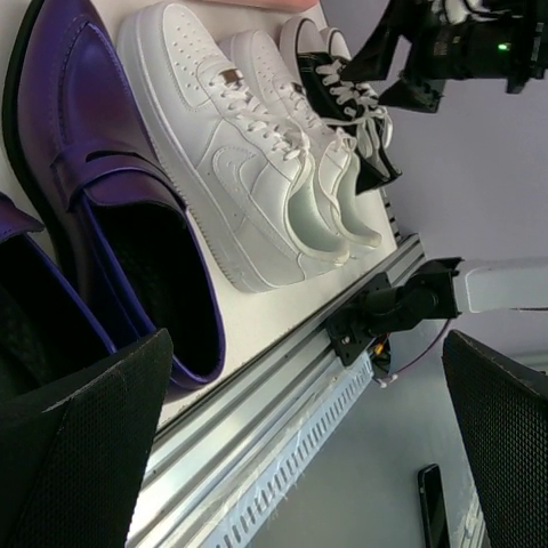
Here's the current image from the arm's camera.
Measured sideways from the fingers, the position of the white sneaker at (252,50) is 6.0 centimetres left.
